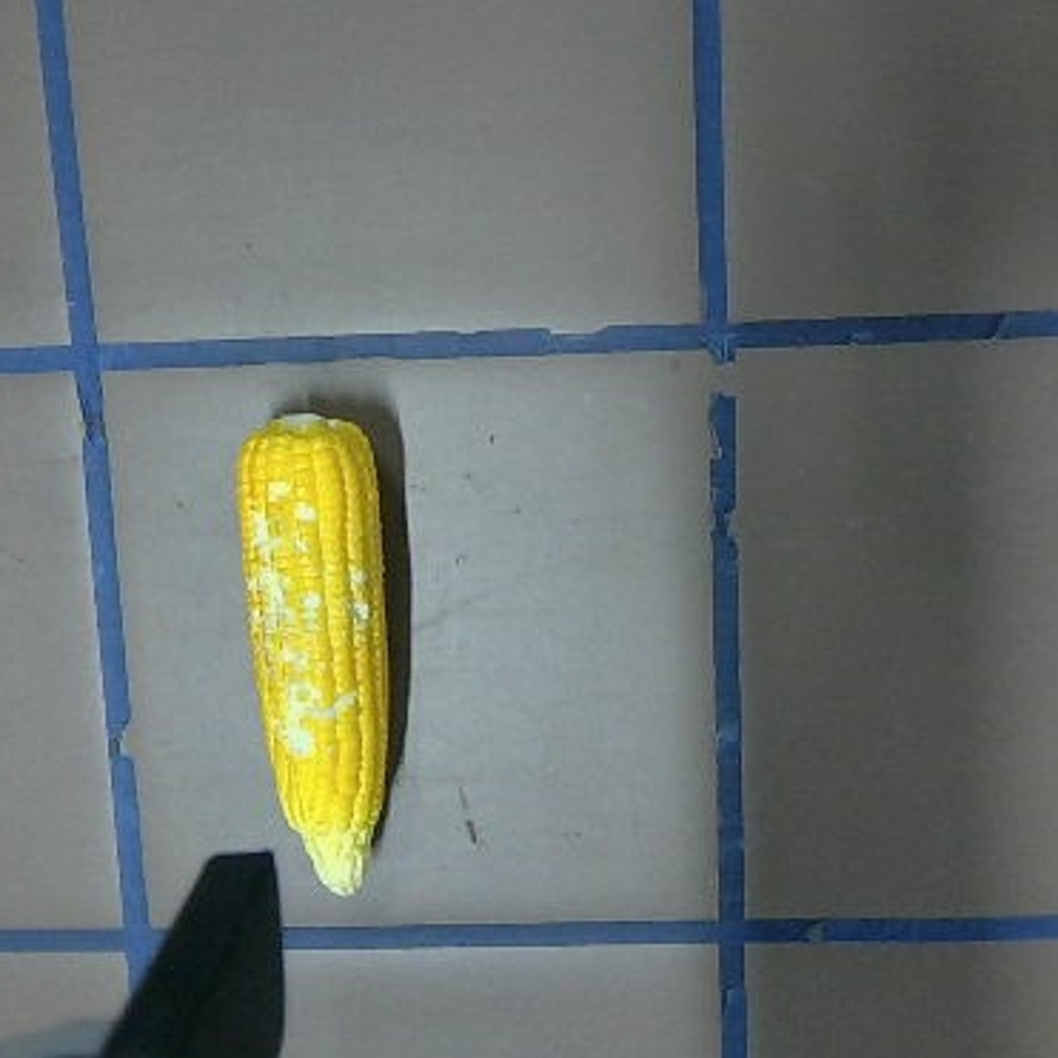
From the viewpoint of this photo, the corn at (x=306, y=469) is 45.4 cm away.
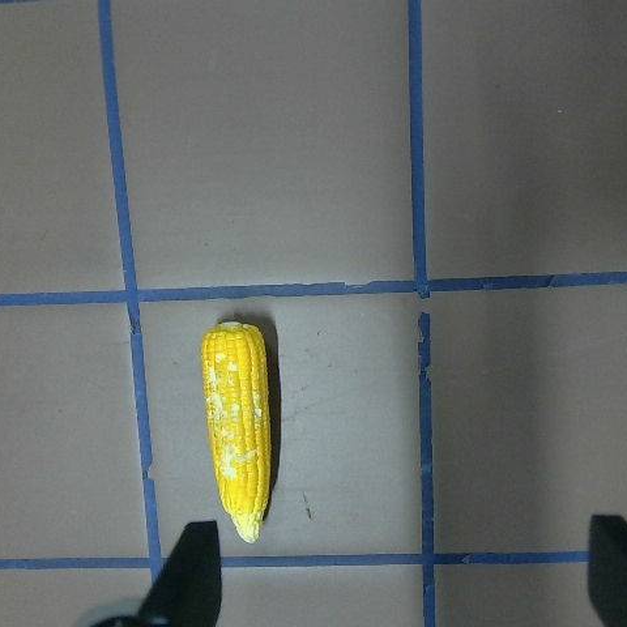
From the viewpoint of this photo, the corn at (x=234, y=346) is 45.3 cm away.
